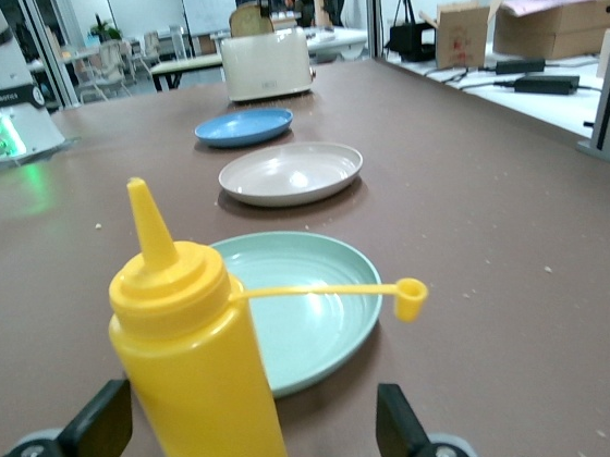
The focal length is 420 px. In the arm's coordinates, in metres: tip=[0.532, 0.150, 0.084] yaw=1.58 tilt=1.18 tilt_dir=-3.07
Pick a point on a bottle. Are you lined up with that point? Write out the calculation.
Bottle: pixel (197, 369)
Going straight down, the gripper lands at: (258, 392)
Gap right in the picture ≈ -0.011 m
Gap up in the picture ≈ -0.022 m, after correcting for the viewing angle (in raw pixels, the point is above the landing spot)
Picture right, in the arm's axes = (cos(yaw), sin(yaw)) = (cos(1.58), sin(1.58)) = (-0.009, 1.000)
Picture up, in the arm's axes = (-sin(yaw), cos(yaw)) = (-1.000, -0.009)
Move = gap right × picture right + gap up × picture up = -0.011 × (-0.009, 1.000) + (-0.022) × (-1.000, -0.009) = (0.022, -0.011) m
Target = tip + move = (0.532, 0.150) + (0.022, -0.011) = (0.554, 0.139) m
Distance to move = √(0.022² + (-0.011)²) = 0.025 m
Lined up (within 0.02 m)? 0.025 ≥ 0.02, so no
